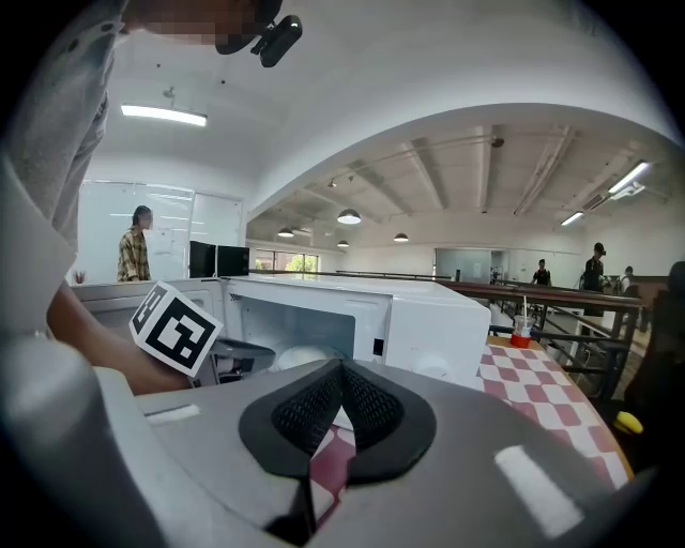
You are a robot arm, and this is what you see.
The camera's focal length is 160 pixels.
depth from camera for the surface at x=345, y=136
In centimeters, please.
134.7 cm.
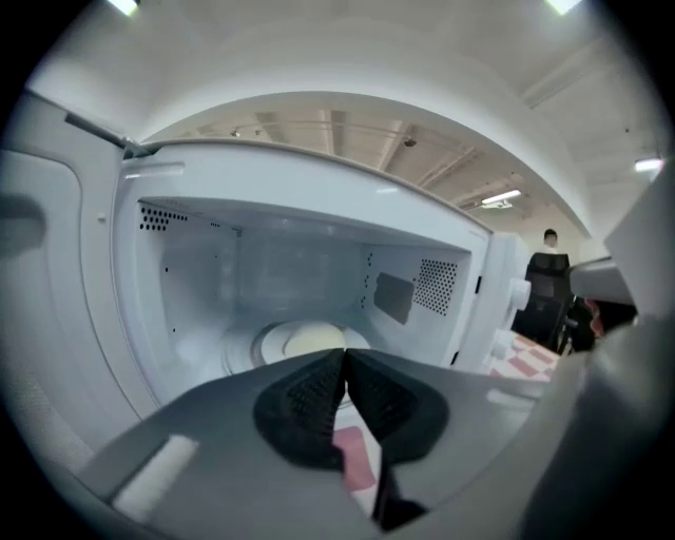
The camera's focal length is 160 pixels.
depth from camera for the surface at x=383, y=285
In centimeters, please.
32.9 cm.
